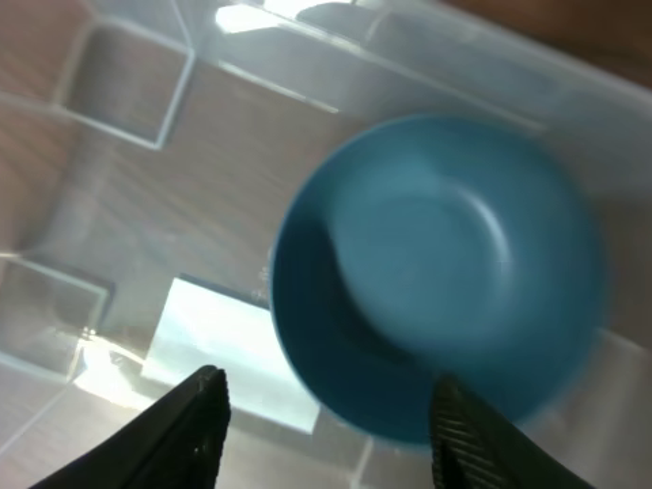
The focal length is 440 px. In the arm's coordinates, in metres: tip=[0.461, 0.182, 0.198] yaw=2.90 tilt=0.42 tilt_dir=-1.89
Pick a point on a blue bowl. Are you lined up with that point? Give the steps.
Blue bowl: at (438, 273)
Spot straight below the gripper: (314, 302)
Error right in the picture ≈ 0.071 m
Error up in the picture ≈ 0.016 m
Picture right, in the arm's axes = (cos(yaw), sin(yaw)) = (cos(2.90), sin(2.90)) = (-0.971, 0.239)
Picture up, in the arm's axes = (-sin(yaw), cos(yaw)) = (-0.239, -0.971)
Move = error right * picture right + error up * picture up = 0.071 * (-0.971, 0.239) + 0.016 * (-0.239, -0.971) = (-0.073, 0.001) m
Goal = tip + move = (0.461, 0.182) + (-0.073, 0.001) = (0.388, 0.183) m
Length of the move = sqrt((-0.073)^2 + 0.001^2) = 0.073 m
Lined up (within 0.02 m)? 0.073 >= 0.02, so no
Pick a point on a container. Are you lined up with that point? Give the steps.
Container: at (93, 185)
Spot straight below the gripper: (314, 302)
Error right in the picture ≈ -0.150 m
Error up in the picture ≈ 0.070 m
Picture right, in the arm's axes = (cos(yaw), sin(yaw)) = (cos(2.90), sin(2.90)) = (-0.971, 0.239)
Picture up, in the arm's axes = (-sin(yaw), cos(yaw)) = (-0.239, -0.971)
Move = error right * picture right + error up * picture up = -0.150 * (-0.971, 0.239) + 0.070 * (-0.239, -0.971) = (0.129, -0.104) m
Goal = tip + move = (0.461, 0.182) + (0.129, -0.104) = (0.590, 0.078) m
Length of the move = sqrt(0.129^2 + (-0.104)^2) = 0.166 m
Lined up (within 0.02 m)? 0.166 >= 0.02, so no
